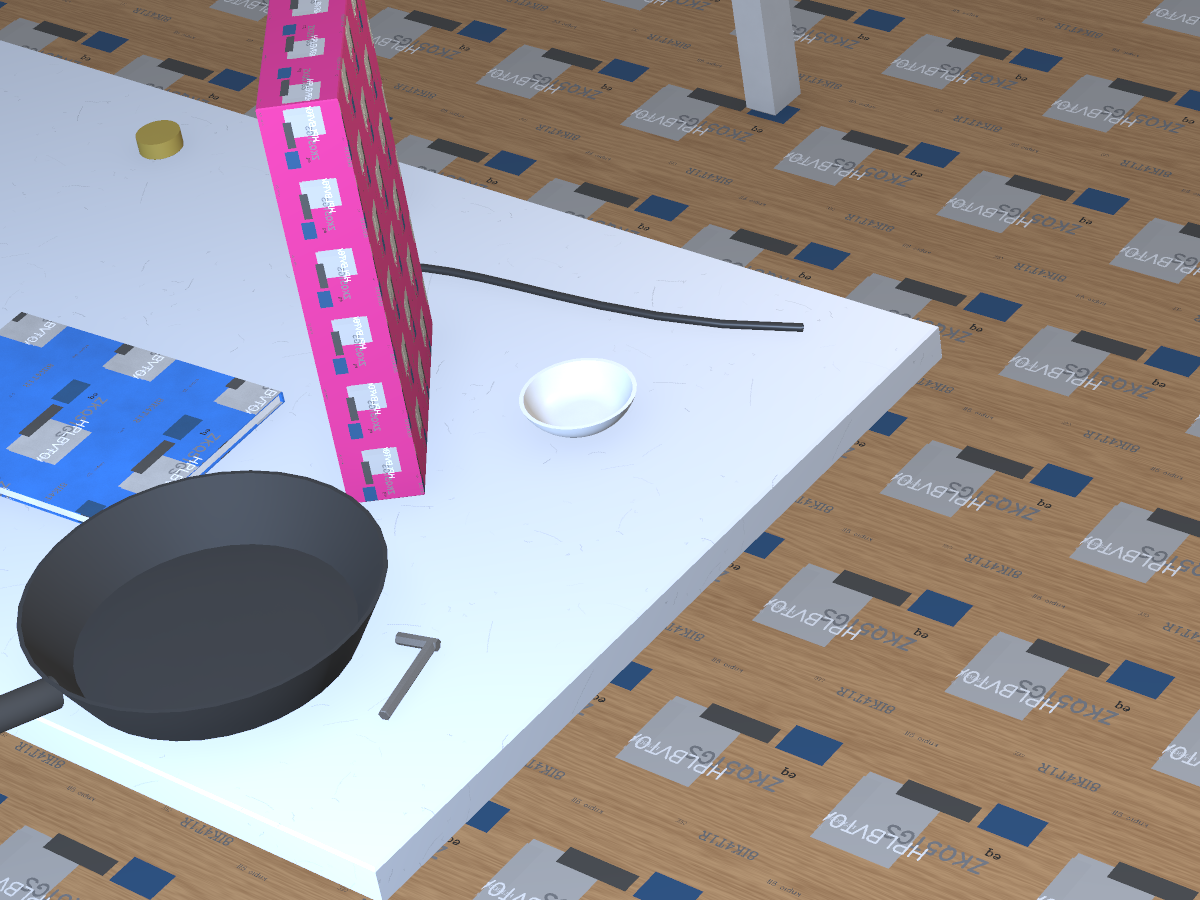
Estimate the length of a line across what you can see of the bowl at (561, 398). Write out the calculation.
Actual size: about 7.7 cm
Edges: (519, 398), (633, 398)
Size in the image = 633 - 519 = 114 px
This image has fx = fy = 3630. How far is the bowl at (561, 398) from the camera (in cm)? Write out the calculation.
Distance = focal length * actual size / size in the image = 3630 * 7.7 / 114 = 245.2 cm
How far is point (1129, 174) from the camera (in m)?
3.84
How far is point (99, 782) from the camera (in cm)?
329.6
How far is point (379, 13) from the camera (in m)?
4.34
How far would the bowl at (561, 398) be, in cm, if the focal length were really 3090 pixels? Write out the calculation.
Distance = focal length * actual size / size in the image = 3090 * 7.7 / 114 = 208.7 cm
